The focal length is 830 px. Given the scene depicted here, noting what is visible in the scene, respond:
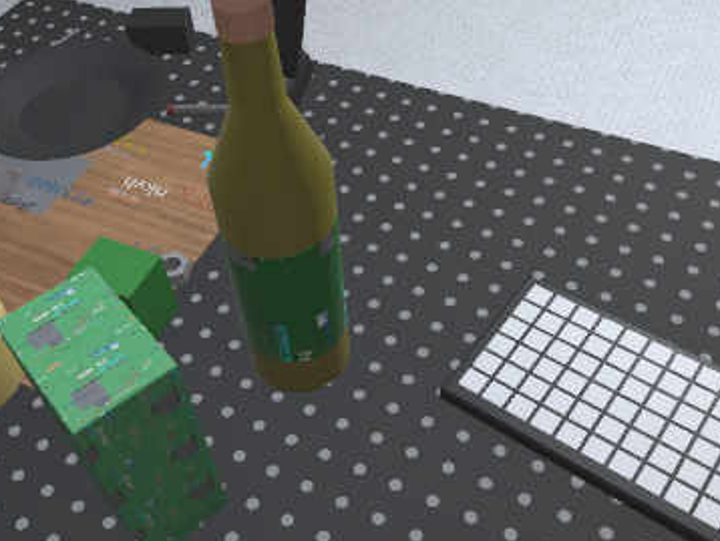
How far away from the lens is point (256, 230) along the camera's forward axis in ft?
1.588

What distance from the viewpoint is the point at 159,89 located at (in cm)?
82.8

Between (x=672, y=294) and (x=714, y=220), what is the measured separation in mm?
94

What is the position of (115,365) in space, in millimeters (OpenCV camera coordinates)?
(-129, 50, 435)

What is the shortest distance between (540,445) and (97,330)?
0.987 ft

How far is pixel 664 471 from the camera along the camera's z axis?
54.6 cm

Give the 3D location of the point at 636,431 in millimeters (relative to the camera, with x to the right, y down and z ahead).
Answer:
(186, 109, 567)

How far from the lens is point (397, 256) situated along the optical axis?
699 mm

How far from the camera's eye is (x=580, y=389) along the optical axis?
58.8 centimetres

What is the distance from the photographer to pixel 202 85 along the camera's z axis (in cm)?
86.7

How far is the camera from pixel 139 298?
2.014ft

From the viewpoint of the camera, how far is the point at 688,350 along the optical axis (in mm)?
625

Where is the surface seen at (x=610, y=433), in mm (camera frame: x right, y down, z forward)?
(168, 110, 564)

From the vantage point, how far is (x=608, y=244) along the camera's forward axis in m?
0.698
